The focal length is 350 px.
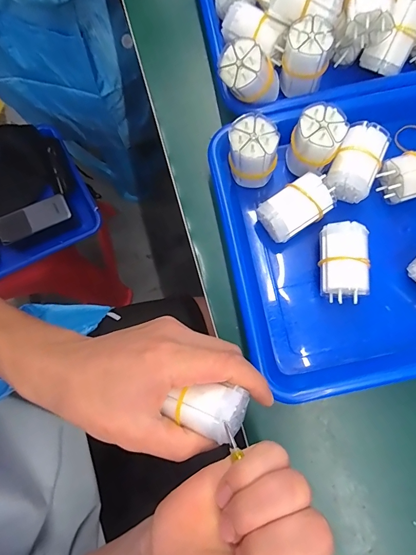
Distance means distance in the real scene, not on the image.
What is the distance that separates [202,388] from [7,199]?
668 mm

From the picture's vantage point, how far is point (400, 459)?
28.2 centimetres

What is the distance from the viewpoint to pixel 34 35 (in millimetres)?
576

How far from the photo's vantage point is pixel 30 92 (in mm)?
699

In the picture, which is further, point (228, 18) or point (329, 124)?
point (228, 18)

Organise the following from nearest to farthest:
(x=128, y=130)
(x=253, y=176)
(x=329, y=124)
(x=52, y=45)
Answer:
(x=329, y=124) → (x=253, y=176) → (x=52, y=45) → (x=128, y=130)

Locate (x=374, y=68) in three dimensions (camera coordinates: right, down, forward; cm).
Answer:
(15.4, -19.3, 31.8)

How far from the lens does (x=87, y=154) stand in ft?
3.191

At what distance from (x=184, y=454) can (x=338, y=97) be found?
320mm

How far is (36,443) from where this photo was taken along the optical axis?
1.261 feet

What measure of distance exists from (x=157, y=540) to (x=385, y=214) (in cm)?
30.6

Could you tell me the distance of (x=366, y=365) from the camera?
11.42 inches

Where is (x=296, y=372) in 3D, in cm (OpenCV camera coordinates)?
(7.7, 8.1, 29.5)

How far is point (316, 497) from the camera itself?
0.919 ft

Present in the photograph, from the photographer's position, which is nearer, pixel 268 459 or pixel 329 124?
pixel 268 459

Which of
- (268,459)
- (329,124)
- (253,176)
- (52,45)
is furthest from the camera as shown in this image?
(52,45)

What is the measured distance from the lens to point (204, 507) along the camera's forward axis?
0.653ft

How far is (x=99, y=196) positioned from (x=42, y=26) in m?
0.541

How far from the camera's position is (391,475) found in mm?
281

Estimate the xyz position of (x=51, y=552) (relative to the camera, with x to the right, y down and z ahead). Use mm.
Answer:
(-156, 278, 365)

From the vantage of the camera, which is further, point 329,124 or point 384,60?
point 384,60

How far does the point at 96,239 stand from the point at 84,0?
0.428 m
